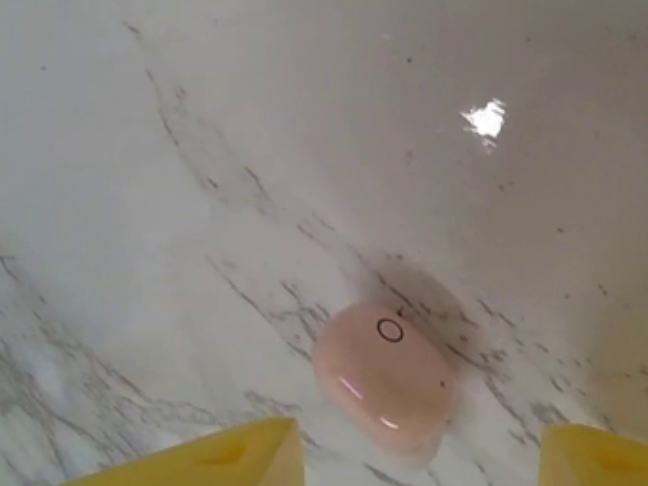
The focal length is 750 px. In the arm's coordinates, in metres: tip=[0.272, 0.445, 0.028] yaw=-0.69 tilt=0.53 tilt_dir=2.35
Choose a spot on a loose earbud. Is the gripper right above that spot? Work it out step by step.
Loose earbud: pixel (384, 371)
Where the gripper would land: (463, 398)
Error right in the image: about -0.010 m
Error up in the image: about 0.004 m
Image right, in the arm's axes = (cos(yaw), sin(yaw)) = (cos(-0.69), sin(-0.69)) = (0.771, -0.637)
Image up, in the arm's axes = (-sin(yaw), cos(yaw)) = (0.637, 0.771)
Move = error right * image right + error up * image up = -0.010 * (0.771, -0.637) + 0.004 * (0.637, 0.771) = (-0.005, 0.009) m
Target = tip + move = (0.272, 0.445) + (-0.005, 0.009) = (0.267, 0.454) m
Distance to move = sqrt((-0.005)^2 + 0.009^2) = 0.010 m
Lined up (within 0.02 m)? 0.010 < 0.02, so yes
